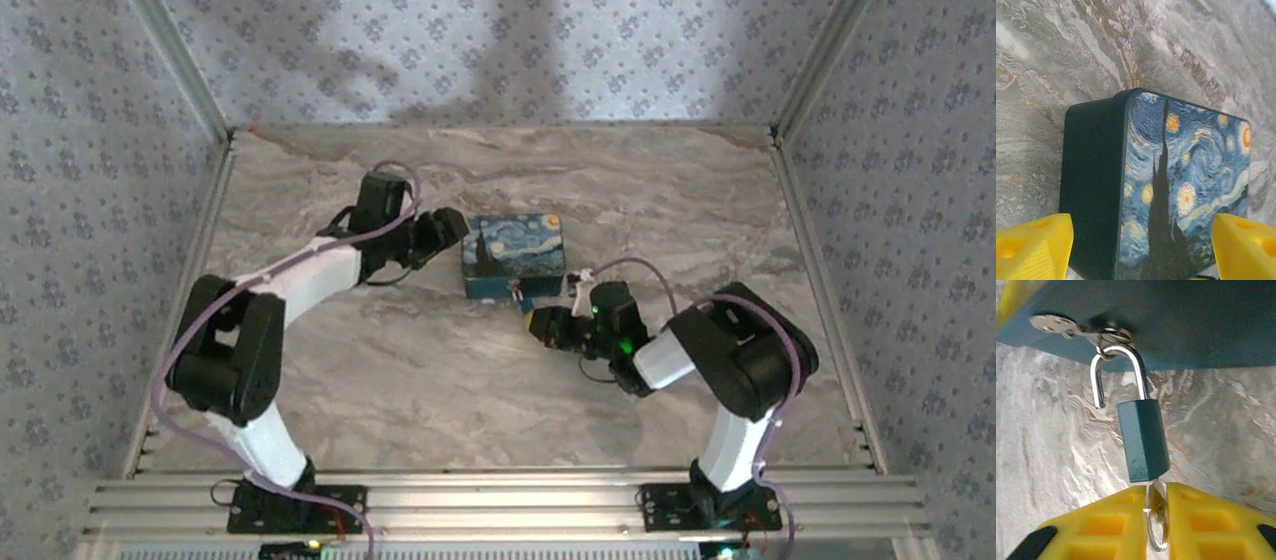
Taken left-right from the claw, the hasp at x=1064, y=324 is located 3.2 cm left.
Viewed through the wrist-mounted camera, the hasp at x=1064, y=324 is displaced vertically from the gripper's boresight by 5.5 cm up.
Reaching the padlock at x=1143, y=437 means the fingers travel 0.4 cm left, 2.5 cm up and 0.1 cm back.
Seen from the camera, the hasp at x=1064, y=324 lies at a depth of 9.2 cm.
